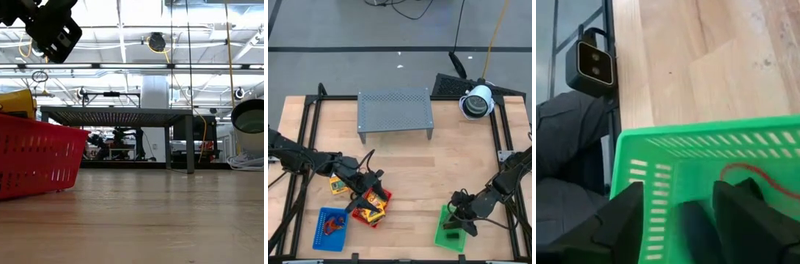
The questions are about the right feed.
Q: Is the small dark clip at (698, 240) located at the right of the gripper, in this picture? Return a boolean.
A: True
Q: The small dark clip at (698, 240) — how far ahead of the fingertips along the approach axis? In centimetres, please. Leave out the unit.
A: 6.1
